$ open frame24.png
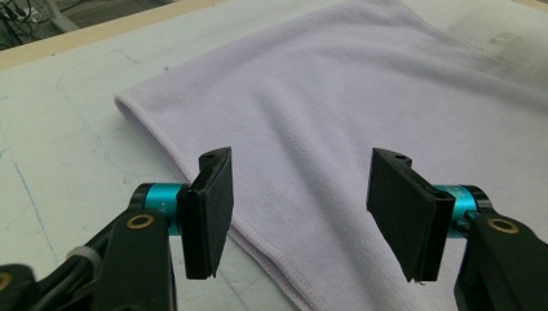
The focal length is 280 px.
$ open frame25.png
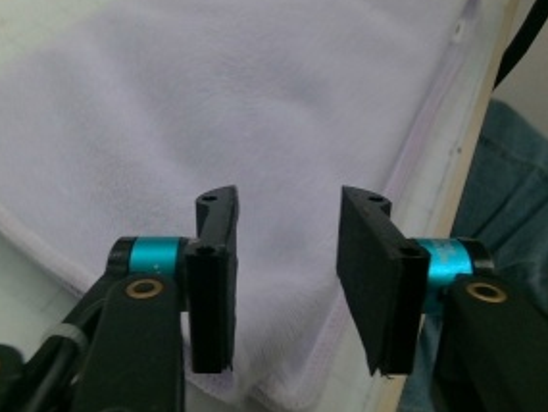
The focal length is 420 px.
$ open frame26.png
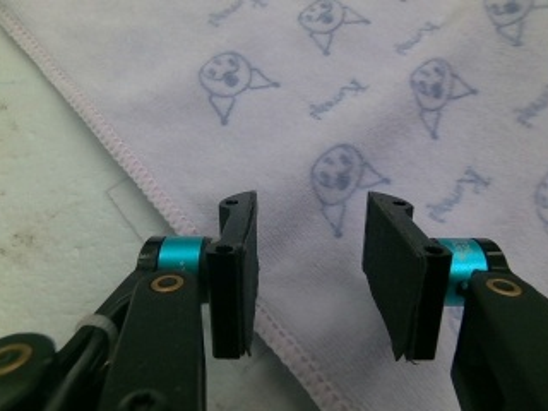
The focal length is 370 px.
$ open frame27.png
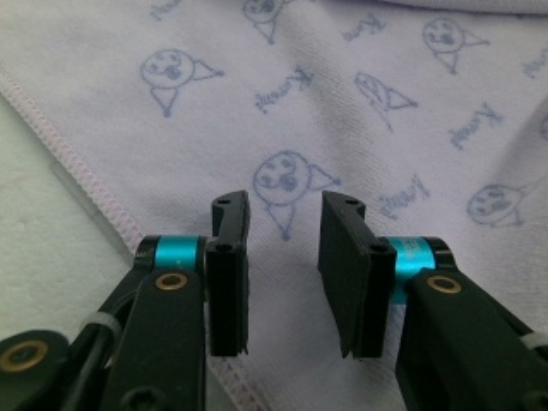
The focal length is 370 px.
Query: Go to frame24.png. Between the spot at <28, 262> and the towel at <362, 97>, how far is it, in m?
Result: 0.284 metres.
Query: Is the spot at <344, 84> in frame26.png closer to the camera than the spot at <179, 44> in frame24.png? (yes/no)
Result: Yes.
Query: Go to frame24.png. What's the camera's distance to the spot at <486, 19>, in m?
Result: 0.411 metres.
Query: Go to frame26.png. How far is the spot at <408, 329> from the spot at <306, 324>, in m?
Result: 0.028 metres.
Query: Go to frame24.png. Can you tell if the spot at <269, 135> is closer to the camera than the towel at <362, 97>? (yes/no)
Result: Yes.
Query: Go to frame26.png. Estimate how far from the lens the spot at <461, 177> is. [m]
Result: 0.125 metres.
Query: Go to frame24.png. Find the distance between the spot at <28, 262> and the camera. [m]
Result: 0.165 metres.
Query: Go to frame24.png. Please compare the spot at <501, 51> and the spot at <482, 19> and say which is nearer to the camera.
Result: The spot at <501, 51>.
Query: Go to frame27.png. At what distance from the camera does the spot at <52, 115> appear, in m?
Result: 0.124 metres.
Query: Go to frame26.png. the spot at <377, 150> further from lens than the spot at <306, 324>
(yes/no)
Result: Yes.
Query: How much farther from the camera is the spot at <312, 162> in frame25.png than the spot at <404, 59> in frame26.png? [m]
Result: 0.058 metres.
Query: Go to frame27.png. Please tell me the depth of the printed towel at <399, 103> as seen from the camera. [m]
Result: 0.141 metres.
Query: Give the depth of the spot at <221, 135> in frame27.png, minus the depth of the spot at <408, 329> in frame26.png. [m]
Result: 0.047 metres.
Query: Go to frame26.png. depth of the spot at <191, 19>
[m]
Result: 0.152 metres.
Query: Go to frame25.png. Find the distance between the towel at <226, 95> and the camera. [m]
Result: 0.220 metres.
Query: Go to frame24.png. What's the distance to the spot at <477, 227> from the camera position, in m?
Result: 0.066 metres.
